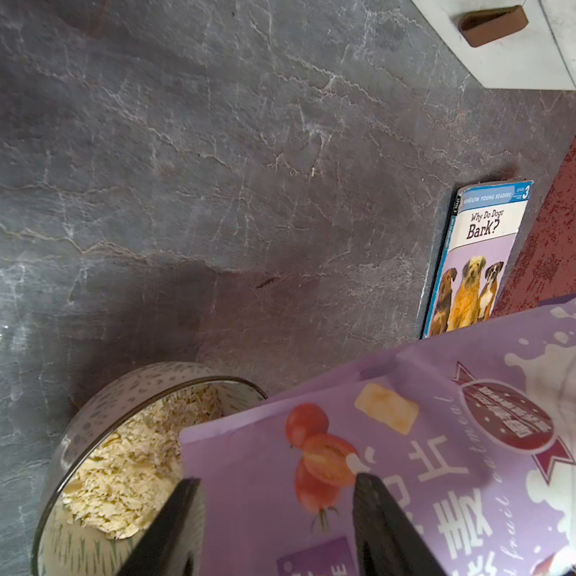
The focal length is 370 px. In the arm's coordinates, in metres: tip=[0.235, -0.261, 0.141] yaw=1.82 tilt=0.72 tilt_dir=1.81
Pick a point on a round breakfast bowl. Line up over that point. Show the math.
Round breakfast bowl: pixel (96, 413)
Spot straight below the gripper: (103, 297)
Gap right in the image ≈ -0.022 m
Gap up in the image ≈ -0.024 m
Image right, in the arm's axes = (cos(yaw), sin(yaw)) = (cos(1.82), sin(1.82)) = (-0.247, 0.969)
Image up, in the arm's axes = (-sin(yaw), cos(yaw)) = (-0.969, -0.247)
Move = gap right × image right + gap up × image up = -0.022 × (-0.247, 0.969) + (-0.024) × (-0.969, -0.247) = (0.029, -0.015) m
Goal = tip + move = (0.235, -0.261) + (0.029, -0.015) = (0.264, -0.276) m
Length of the move = √(0.029² + (-0.015)²) = 0.033 m
Lined up already (within 0.02 m)? 0.033 ≥ 0.02, so no
